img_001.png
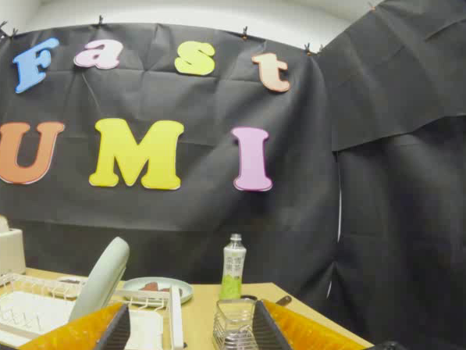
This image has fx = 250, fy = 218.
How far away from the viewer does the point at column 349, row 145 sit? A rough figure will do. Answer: 1.03m
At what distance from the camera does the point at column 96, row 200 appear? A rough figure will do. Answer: 0.81m
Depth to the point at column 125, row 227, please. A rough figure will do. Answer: 0.83m
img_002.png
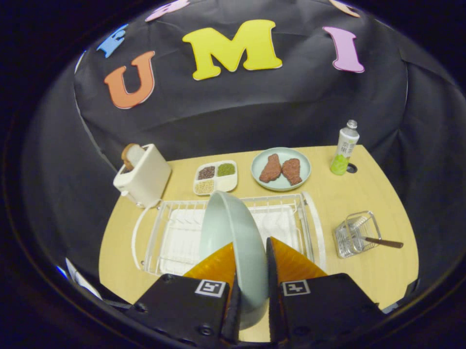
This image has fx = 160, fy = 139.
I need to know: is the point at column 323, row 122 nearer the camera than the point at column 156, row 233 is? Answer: no
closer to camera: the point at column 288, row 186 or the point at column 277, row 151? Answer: the point at column 288, row 186
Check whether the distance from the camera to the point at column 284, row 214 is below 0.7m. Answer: yes
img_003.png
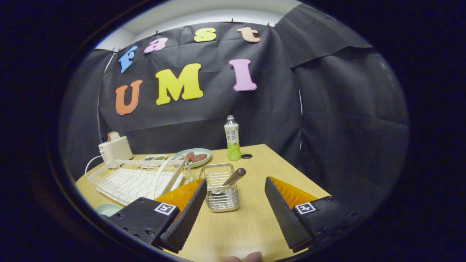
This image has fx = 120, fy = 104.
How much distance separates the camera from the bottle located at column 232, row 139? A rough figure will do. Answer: 0.49m
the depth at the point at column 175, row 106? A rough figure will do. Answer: 0.71m
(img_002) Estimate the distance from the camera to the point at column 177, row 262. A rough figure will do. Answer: 0.34m
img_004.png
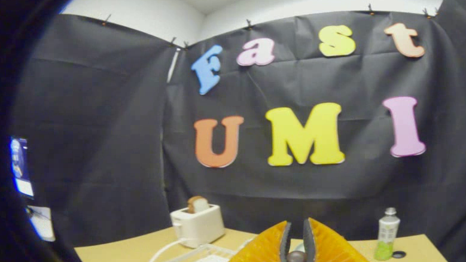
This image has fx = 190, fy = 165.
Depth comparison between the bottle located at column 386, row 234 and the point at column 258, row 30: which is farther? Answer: the point at column 258, row 30
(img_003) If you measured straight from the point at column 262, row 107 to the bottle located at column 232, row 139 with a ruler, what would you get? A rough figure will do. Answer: 0.43m
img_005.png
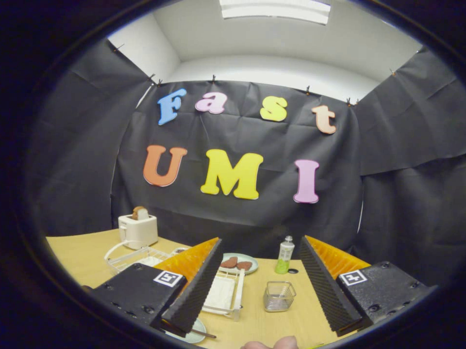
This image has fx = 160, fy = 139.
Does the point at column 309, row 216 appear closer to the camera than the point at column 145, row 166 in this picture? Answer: yes
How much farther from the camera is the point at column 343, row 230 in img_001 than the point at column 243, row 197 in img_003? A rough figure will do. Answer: 0.77m
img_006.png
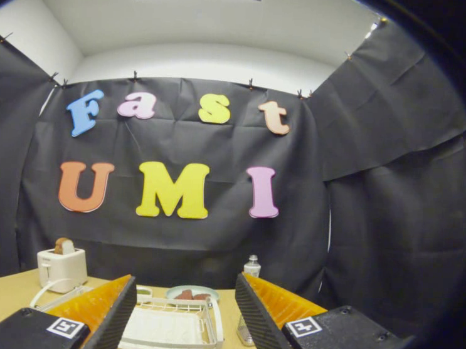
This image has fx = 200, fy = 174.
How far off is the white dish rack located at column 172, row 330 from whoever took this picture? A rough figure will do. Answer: 0.32m
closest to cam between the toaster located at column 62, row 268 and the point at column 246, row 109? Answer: the toaster located at column 62, row 268
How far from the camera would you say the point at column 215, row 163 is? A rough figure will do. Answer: 1.05m
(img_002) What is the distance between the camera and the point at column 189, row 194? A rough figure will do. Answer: 0.55m
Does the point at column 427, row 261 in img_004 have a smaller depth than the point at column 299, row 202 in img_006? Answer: yes
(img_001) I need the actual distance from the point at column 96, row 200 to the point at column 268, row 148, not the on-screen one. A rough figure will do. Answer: 0.73m
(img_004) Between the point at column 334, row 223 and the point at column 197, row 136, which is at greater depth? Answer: the point at column 197, row 136
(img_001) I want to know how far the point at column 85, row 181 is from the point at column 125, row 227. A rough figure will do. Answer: 0.25m
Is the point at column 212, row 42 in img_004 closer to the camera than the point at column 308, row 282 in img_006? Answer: no
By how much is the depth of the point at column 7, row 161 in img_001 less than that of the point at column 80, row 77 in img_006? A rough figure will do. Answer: 0.44m
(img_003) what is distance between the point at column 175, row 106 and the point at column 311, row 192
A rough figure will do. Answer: 0.86m
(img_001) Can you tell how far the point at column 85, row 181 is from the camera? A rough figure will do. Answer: 0.81m
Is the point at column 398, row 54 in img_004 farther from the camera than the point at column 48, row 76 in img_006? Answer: no
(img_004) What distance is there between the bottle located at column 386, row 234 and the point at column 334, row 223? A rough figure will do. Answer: 0.35m
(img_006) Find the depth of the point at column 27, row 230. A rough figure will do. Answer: 0.61m
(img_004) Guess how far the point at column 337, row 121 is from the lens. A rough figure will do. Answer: 0.74m
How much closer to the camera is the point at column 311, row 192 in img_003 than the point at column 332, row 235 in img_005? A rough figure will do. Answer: 0.56m
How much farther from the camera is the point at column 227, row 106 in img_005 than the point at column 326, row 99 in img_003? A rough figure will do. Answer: 0.50m
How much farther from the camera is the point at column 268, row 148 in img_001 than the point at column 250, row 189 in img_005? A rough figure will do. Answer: 0.16m
